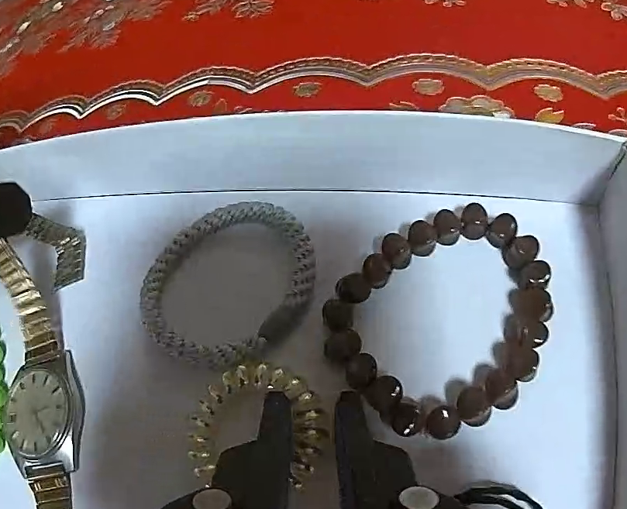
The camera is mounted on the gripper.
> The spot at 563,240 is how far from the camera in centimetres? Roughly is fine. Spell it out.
fourteen centimetres
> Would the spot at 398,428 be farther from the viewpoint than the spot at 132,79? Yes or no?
no
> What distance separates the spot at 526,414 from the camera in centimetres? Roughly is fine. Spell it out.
twelve centimetres
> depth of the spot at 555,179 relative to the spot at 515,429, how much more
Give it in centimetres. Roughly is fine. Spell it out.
two centimetres
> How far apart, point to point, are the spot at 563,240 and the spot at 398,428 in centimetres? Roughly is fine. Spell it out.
eight centimetres
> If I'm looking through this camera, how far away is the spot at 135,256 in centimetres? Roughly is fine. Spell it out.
seventeen centimetres
